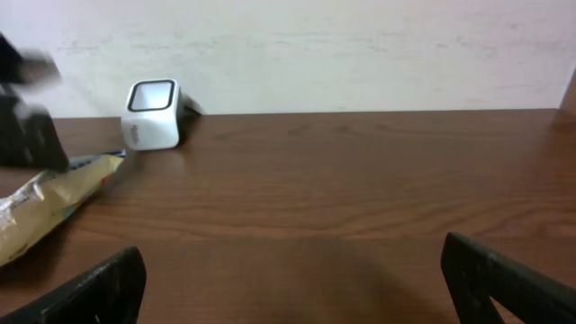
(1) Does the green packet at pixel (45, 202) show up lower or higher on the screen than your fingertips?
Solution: higher
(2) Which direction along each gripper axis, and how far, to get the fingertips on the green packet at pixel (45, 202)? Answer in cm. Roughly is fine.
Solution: 26 centimeters left / 10 centimeters down / 19 centimeters forward
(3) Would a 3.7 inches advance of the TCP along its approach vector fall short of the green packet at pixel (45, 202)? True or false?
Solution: true
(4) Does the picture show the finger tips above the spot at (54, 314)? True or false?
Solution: true
